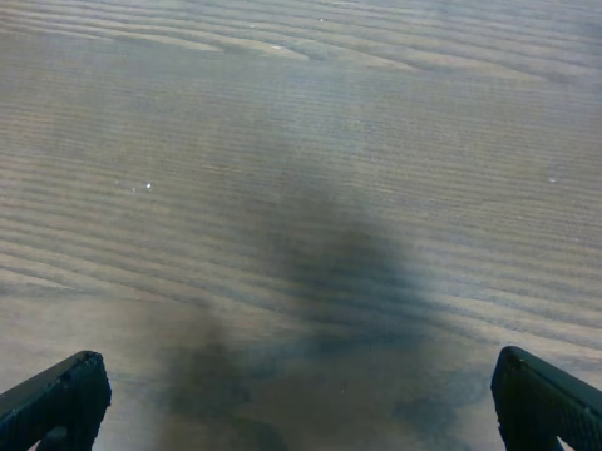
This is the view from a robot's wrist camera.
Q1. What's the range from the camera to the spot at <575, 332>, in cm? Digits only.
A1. 18.9

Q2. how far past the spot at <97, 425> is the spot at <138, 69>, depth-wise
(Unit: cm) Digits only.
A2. 18.1

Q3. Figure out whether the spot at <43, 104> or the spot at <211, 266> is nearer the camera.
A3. spot at <211, 266>

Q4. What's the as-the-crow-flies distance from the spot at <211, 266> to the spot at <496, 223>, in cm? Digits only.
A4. 15.0

